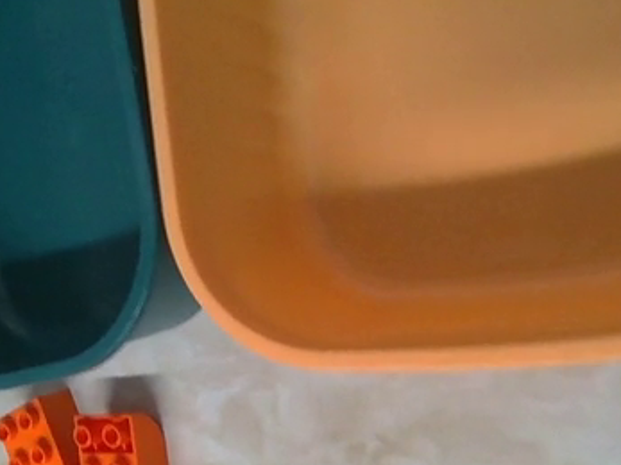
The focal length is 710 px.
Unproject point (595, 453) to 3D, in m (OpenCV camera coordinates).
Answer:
(0.088, 0.068, 0.214)

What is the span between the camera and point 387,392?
9.63 inches

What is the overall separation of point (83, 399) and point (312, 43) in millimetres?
182

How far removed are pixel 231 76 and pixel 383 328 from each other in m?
0.096

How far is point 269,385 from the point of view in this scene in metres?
0.266

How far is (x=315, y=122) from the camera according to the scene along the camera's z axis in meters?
0.253

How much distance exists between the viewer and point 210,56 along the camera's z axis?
0.751 ft

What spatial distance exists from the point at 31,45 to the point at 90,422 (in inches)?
6.61

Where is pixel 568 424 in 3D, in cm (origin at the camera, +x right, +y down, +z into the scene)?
(8.1, 6.0, 21.8)

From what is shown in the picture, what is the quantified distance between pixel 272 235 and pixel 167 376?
0.090 metres

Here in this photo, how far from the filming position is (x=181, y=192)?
0.206 metres

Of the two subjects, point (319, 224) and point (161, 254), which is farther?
point (319, 224)

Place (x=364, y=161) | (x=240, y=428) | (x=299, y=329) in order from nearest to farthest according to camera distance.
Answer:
(x=299, y=329), (x=364, y=161), (x=240, y=428)

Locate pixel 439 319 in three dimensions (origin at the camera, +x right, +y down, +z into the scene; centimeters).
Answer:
(3.9, 2.7, 21.5)

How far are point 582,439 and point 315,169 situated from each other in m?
0.125

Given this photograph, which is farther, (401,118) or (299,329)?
(401,118)

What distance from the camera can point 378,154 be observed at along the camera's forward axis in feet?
0.797

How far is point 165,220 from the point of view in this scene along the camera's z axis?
206 millimetres

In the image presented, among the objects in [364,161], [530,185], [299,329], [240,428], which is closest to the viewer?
[299,329]

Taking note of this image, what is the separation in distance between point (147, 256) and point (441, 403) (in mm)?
109

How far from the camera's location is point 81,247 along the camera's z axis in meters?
0.305

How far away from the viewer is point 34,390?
32.2cm

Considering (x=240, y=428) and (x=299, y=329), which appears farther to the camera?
(x=240, y=428)
